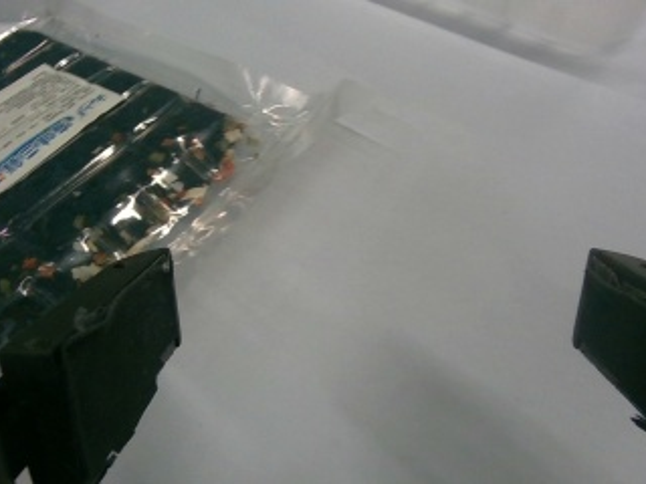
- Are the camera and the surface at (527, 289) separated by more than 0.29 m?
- no
